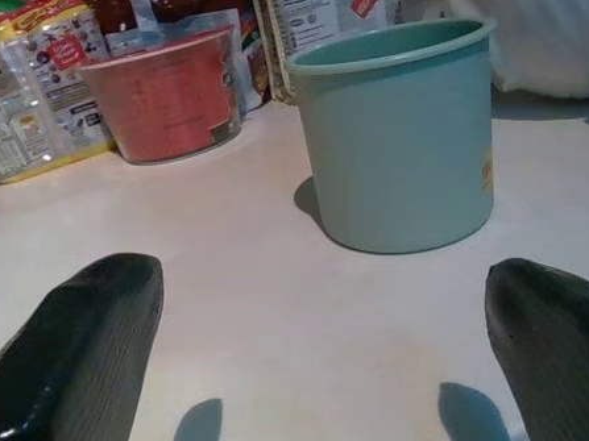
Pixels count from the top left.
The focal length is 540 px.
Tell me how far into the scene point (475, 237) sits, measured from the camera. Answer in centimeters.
22.7 cm
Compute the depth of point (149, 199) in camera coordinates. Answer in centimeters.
35.9 cm
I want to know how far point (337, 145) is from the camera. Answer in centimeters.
21.2 cm
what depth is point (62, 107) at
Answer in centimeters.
47.4 cm
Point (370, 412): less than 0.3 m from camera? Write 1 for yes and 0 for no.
1
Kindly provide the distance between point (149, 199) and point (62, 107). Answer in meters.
0.181 m
